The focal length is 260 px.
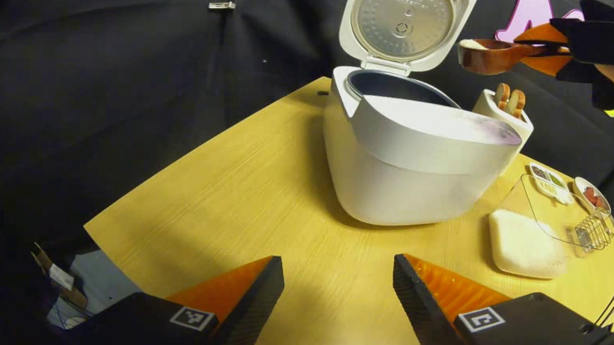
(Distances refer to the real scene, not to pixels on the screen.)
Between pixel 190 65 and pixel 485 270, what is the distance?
3.110 feet

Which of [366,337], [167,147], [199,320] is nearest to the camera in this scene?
[199,320]

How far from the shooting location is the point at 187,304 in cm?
9.4

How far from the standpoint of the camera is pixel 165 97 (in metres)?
0.686

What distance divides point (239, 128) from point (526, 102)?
0.826 meters

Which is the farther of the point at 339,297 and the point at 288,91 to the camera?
the point at 288,91

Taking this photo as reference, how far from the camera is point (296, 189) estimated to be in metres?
0.384

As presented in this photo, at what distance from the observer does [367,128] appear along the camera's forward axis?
0.789 ft

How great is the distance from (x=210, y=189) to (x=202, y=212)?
4.7 cm

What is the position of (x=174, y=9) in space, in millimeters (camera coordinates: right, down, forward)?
(-407, -514, 515)

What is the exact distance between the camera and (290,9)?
0.653 metres

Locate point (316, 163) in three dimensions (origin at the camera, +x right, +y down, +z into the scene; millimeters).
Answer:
(15, -17, 437)

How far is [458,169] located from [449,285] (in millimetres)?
172

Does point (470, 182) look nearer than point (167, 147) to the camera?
Yes

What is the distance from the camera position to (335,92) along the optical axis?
1.177 feet

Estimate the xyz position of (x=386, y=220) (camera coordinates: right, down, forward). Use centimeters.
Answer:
(10.0, 7.1, 31.0)

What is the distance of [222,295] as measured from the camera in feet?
0.347

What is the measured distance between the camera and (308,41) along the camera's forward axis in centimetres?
71.0

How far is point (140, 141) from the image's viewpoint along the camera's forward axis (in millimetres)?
691

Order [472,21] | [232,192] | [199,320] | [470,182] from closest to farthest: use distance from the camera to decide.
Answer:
[199,320], [470,182], [232,192], [472,21]

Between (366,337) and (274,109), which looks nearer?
(366,337)

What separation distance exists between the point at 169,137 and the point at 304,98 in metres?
0.507

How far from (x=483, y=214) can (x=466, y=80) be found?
1.580 feet
